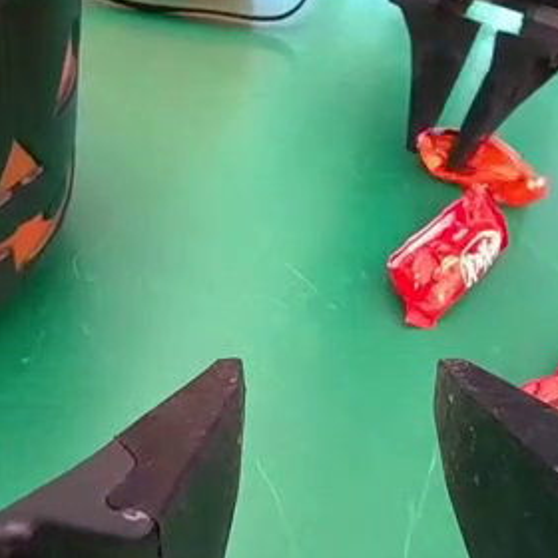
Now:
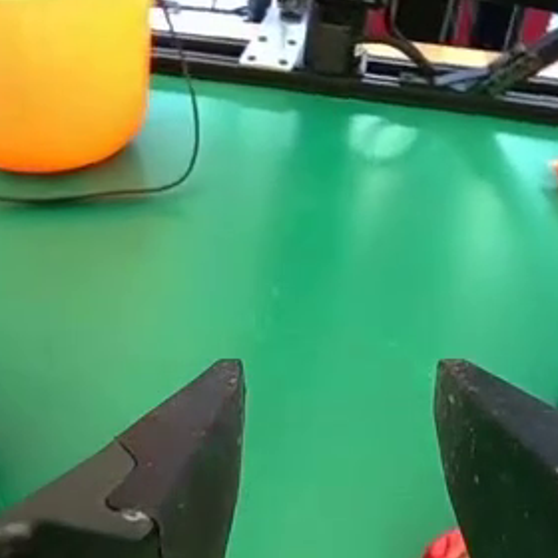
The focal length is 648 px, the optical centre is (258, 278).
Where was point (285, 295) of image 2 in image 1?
[383, 144]
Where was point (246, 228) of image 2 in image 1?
[349, 73]
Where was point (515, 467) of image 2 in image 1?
on the gripper
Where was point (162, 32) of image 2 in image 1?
out of view
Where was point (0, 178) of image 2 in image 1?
out of view
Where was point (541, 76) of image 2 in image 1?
out of view
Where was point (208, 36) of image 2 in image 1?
out of view
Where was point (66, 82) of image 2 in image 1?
out of view
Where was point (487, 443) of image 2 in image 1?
on the gripper
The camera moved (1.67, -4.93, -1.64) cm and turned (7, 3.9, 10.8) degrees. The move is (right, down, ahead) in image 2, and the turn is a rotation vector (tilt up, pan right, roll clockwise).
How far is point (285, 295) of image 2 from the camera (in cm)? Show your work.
In image 1: (383, 144)
Lens distortion: small
With the camera's turn undone = (383, 144) rotated by (-7, -3.9, -10.8) degrees = (317, 209)
Shift in y = 209 - 295 = -86 px
Pixels from centre = 209 - 278 = -69 px
Depth = (focal length * move down - pixels from centre * move ahead) / shift = (648 * (-4.93) - (-69) * (-1.64)) / (-86) = (-3194.64 - 113.16) / (-86) = -3307.8 / (-86) = 38.5 cm
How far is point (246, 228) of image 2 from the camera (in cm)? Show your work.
In image 1: (349, 73)
Lens distortion: small
With the camera's turn undone = (349, 73) rotated by (-7, -3.9, -10.8) degrees = (271, 149)
Shift in y = 149 - 228 = -79 px
Pixels from centre = 149 - 278 = -129 px
Depth = (focal length * move down - pixels from centre * move ahead) / shift = (648 * (-4.93) - (-129) * (-1.64)) / (-79) = (-3194.64 - 211.56) / (-79) = -3406.2 / (-79) = 43.1 cm
